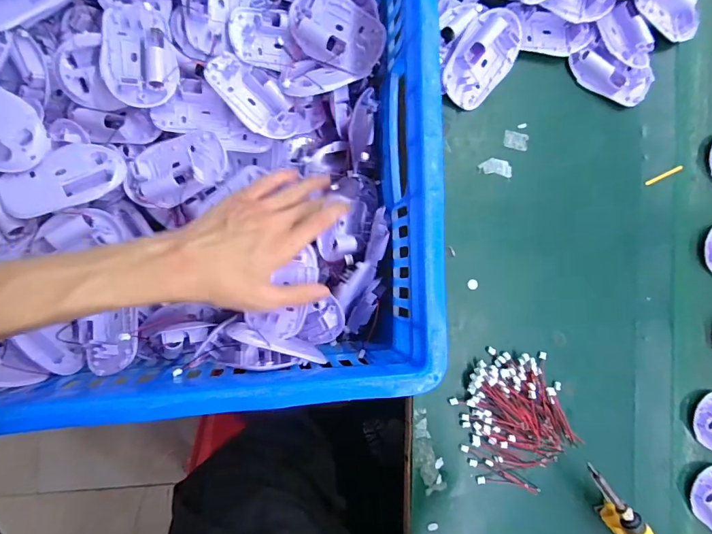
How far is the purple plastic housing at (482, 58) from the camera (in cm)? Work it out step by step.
Opposite edges: (515, 14), (448, 99)
Real size ≈ 10.8 cm
Apparent size = √((515 − 448)² + (99 − 14)²) = 108 px
Focal length ≈ 410 px
Depth = focal length × real size ÷ apparent size = 410 × 10.8 ÷ 108 = 41.0 cm
